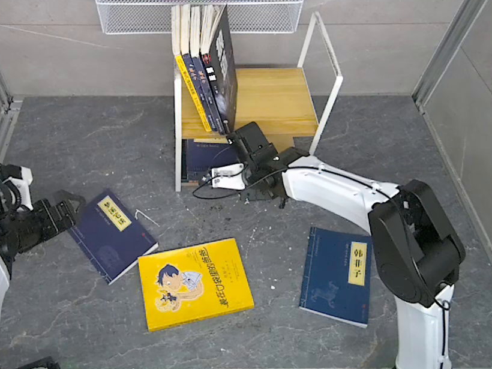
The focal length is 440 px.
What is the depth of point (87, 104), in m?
1.221
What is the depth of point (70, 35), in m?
1.108
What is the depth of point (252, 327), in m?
0.843
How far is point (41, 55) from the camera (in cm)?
116.3
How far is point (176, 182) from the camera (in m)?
1.002
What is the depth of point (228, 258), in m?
0.913
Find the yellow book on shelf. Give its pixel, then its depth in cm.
(176, 14), 80.2 cm
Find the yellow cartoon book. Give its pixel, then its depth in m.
(180, 287), 0.874 m
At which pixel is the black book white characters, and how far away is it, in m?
(218, 58), 0.802 m
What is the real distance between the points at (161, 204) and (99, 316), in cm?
27.5
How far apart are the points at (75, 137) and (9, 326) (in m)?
0.479
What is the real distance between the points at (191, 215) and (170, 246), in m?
0.088
